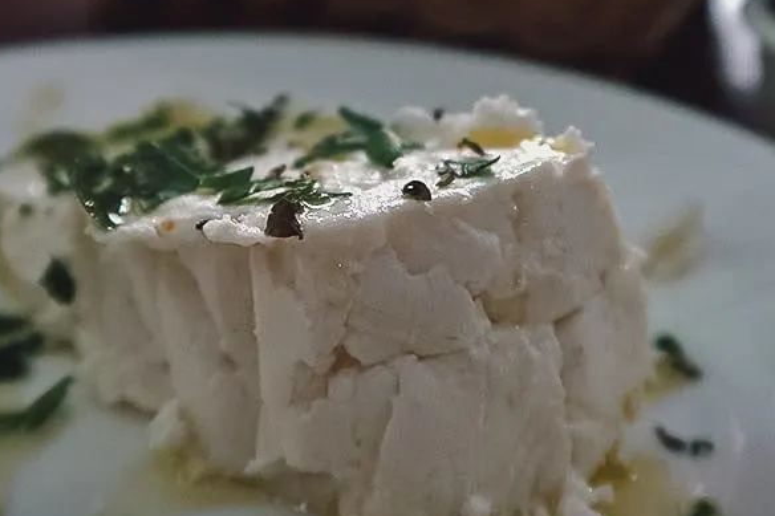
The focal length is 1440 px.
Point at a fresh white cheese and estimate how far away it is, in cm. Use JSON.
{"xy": [377, 333], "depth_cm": 19.0}
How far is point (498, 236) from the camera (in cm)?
19.4
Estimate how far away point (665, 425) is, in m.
0.202
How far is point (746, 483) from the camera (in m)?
0.191
